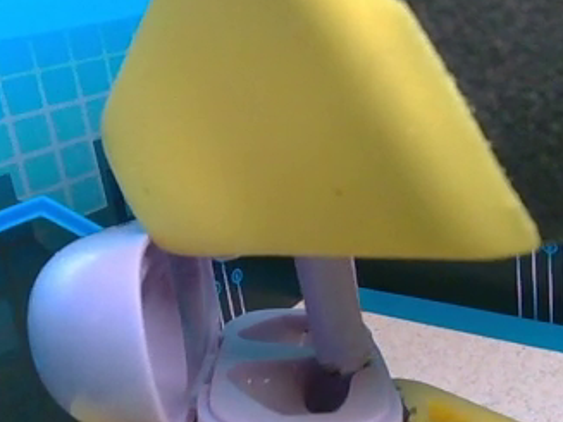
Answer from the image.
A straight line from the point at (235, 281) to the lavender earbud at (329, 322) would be 74.7 cm long.
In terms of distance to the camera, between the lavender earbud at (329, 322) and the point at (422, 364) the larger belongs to the point at (422, 364).
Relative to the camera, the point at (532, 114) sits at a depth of 3.9 cm.
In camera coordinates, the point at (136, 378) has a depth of 6.4 cm.
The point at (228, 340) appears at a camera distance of 7.7 cm.
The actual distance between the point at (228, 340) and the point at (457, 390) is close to 65.0 cm.
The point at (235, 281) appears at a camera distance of 81.0 cm.
